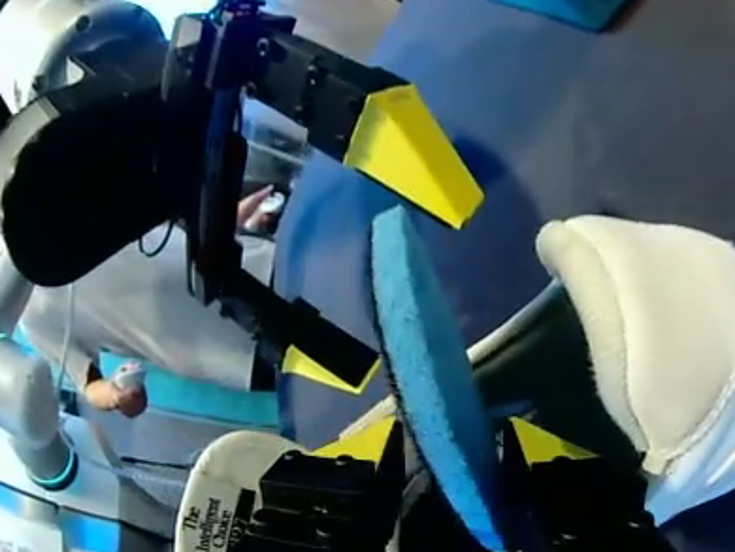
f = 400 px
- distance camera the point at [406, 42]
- ~53.0 cm
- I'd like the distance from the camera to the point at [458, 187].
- ~9.9 cm
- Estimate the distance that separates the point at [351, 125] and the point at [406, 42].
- ~54.4 cm
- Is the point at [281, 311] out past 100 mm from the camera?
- yes
